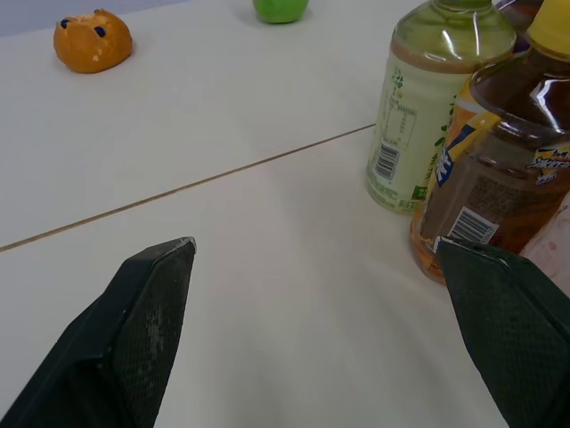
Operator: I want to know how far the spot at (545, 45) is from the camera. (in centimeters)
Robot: approximately 12.2 centimeters
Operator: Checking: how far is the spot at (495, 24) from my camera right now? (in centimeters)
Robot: approximately 16.6 centimeters
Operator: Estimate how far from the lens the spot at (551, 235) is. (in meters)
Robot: approximately 0.135 meters
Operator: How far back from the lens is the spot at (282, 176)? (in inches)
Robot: approximately 11.0 inches
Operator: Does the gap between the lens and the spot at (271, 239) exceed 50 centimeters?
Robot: no
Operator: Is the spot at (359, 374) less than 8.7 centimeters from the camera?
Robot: no
